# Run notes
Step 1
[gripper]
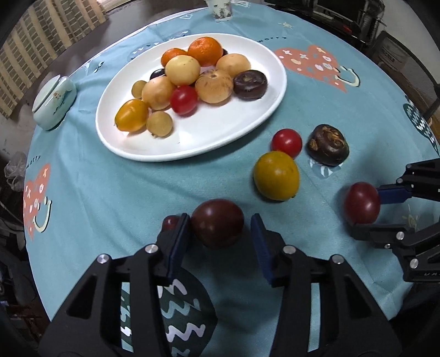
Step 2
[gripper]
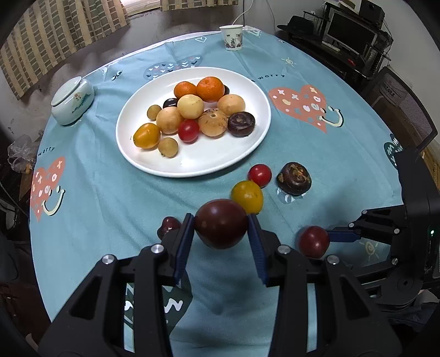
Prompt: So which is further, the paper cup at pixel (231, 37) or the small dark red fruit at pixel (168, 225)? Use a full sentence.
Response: Checking the paper cup at pixel (231, 37) against the small dark red fruit at pixel (168, 225), the farther from the camera turns out to be the paper cup.

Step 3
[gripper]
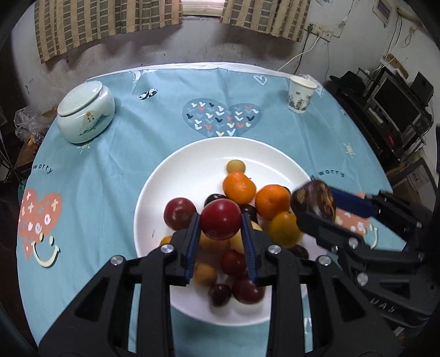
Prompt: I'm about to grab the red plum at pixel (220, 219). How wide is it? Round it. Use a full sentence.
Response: The red plum at pixel (220, 219) is roughly 0.03 metres across.

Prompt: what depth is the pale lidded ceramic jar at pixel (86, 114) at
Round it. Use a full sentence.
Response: The picture puts the pale lidded ceramic jar at pixel (86, 114) at a depth of 0.21 metres.

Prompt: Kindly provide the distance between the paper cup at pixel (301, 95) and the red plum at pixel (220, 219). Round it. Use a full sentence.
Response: Taking depth into account, the paper cup at pixel (301, 95) and the red plum at pixel (220, 219) are 0.37 metres apart.

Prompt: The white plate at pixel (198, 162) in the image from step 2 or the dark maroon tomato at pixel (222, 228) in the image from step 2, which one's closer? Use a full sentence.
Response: In the comparison between the dark maroon tomato at pixel (222, 228) in the image from step 2 and the white plate at pixel (198, 162) in the image from step 2, the closer to the camera is the dark maroon tomato.

